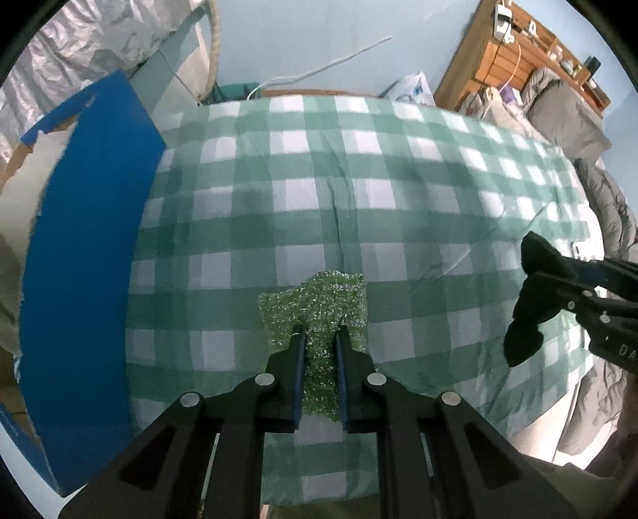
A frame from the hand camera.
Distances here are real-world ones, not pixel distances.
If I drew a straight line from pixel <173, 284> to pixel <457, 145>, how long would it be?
Straight line: 31.7 cm.

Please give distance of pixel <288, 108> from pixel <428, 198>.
Roughly 16.7 cm.

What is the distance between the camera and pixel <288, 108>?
Its depth is about 21.4 cm.

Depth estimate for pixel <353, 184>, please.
Around 19.7 cm.

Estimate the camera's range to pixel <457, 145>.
Its depth is about 22.0 cm.

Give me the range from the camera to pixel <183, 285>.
Pixel <183, 285> sits about 16.9 cm away.

